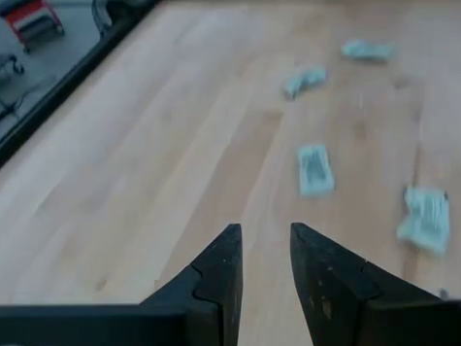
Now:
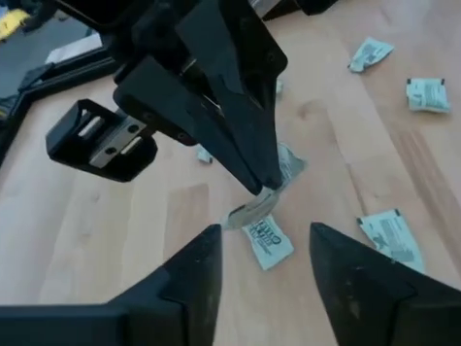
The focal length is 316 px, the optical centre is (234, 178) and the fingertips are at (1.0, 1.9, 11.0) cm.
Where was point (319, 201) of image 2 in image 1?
[376, 161]
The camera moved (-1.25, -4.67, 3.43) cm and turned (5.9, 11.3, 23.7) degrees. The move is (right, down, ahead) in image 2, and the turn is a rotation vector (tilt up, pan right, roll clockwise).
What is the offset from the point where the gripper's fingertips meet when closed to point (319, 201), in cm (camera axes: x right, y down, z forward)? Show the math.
Same point in image 1: (376, 161)
Lens distortion: small
With the camera's turn undone = (376, 161) rotated by (-5.9, -11.3, -23.7) degrees = (296, 153)
Disparity in y = 153 − 201 = -48 px
Pixels from centre = 153 − 178 = -25 px
Depth = (focal length × move down − pixels from centre × move ahead) ÷ disparity = (316 × (-4.67) − (-25) × 3.43) ÷ (-48) = (-1475.72 − (-85.75)) ÷ (-48) = -1389.97 ÷ (-48) = 29.0 cm
Right of the camera = (x − centre x) × depth ÷ focal length = (319 − 234) × 29.0 ÷ 316 = 7.8 cm
Down from the camera = (y − centre y) × depth ÷ focal length = (201 − 178) × 29.0 ÷ 316 = 2.1 cm
Offset = (right, down, depth) − fingertips = (7.8, 2.1, 29.0) − (1.0, 1.9, 11.0) = (6.8, 0.2, 18.0) cm
Is that point where the fingertips would close? no
